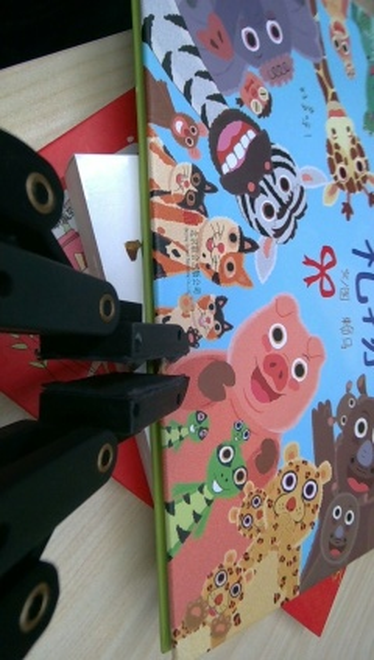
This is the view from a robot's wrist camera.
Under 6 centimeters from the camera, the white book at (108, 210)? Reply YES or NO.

NO

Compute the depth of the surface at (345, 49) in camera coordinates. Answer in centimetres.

16.0

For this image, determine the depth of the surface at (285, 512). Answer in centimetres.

11.8

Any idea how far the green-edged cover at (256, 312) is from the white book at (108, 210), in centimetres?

5.6

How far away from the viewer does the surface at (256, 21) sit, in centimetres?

12.1

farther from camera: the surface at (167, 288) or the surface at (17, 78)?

surface at (17, 78)

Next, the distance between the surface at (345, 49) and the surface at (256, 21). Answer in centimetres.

6.8

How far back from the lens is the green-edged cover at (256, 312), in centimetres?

11.3

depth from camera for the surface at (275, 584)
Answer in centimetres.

11.3

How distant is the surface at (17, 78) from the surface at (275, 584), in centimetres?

19.6

